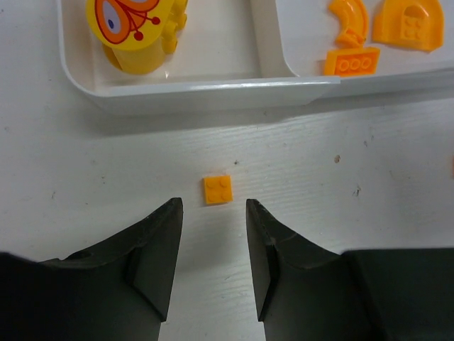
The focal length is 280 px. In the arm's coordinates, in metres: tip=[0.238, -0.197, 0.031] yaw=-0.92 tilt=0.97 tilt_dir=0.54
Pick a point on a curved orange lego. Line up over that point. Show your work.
Curved orange lego: pixel (350, 12)
Spot straight below the gripper: (213, 203)
Gap right in the image ~ 0.090 m
Gap up in the image ~ 0.125 m
Image right, in the arm's axes = (cos(yaw), sin(yaw)) = (cos(-0.92), sin(-0.92)) = (0.606, -0.796)
Image up, in the arm's axes = (-sin(yaw), cos(yaw)) = (0.796, 0.606)
Move = gap right * image right + gap up * image up = 0.090 * (0.606, -0.796) + 0.125 * (0.796, 0.606) = (0.154, 0.004) m
Target = tip + move = (0.238, -0.197) + (0.154, 0.004) = (0.392, -0.193) m
Length of the move = sqrt(0.154**2 + 0.004**2) = 0.154 m
Lined up already (within 0.02 m)? 0.154 >= 0.02, so no
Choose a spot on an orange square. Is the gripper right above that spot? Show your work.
Orange square: pixel (218, 186)
Spot straight below the gripper: (213, 203)
Gap right in the image ~ 0.003 m
Gap up in the image ~ 0.010 m
Image right, in the arm's axes = (cos(yaw), sin(yaw)) = (cos(-0.92), sin(-0.92)) = (0.606, -0.796)
Image up, in the arm's axes = (-sin(yaw), cos(yaw)) = (0.796, 0.606)
Move = gap right * image right + gap up * image up = 0.003 * (0.606, -0.796) + 0.010 * (0.796, 0.606) = (0.010, 0.004) m
Target = tip + move = (0.238, -0.197) + (0.010, 0.004) = (0.248, -0.193) m
Length of the move = sqrt(0.010**2 + 0.004**2) = 0.011 m
Lined up (within 0.02 m)? 0.011 < 0.02, so yes
